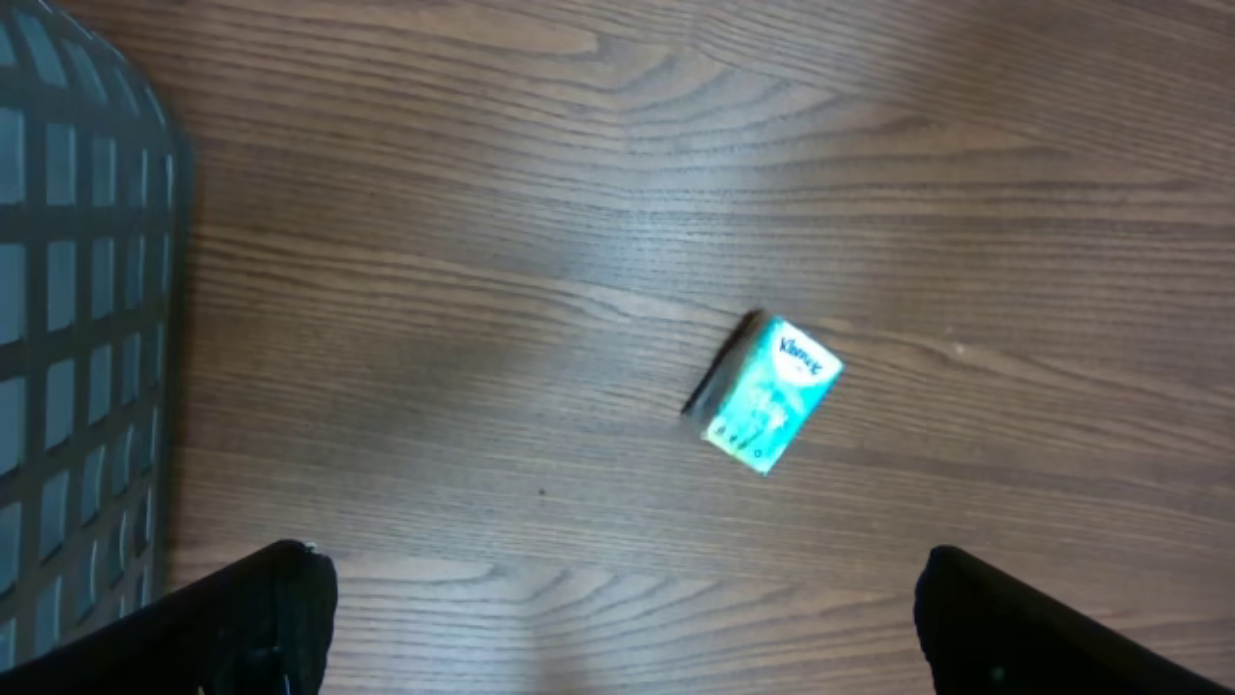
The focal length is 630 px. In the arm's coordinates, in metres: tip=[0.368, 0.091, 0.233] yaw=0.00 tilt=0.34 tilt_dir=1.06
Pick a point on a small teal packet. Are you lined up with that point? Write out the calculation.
Small teal packet: at (774, 375)
Where the gripper would land: (540, 338)
Error right in the picture ≈ 0.118 m
Error up in the picture ≈ -0.017 m
Picture right, in the arm's axes = (cos(yaw), sin(yaw)) = (cos(0.00), sin(0.00)) = (1.000, 0.000)
Picture up, in the arm's axes = (-sin(yaw), cos(yaw)) = (0.000, 1.000)
Move = error right * picture right + error up * picture up = 0.118 * (1.000, 0.000) + (-0.017) * (0.000, 1.000) = (0.118, -0.017) m
Goal = tip + move = (0.368, 0.091) + (0.118, -0.017) = (0.486, 0.074) m
Length of the move = sqrt(0.118^2 + (-0.017)^2) = 0.119 m
Lined up (within 0.02 m)? 0.119 >= 0.02, so no
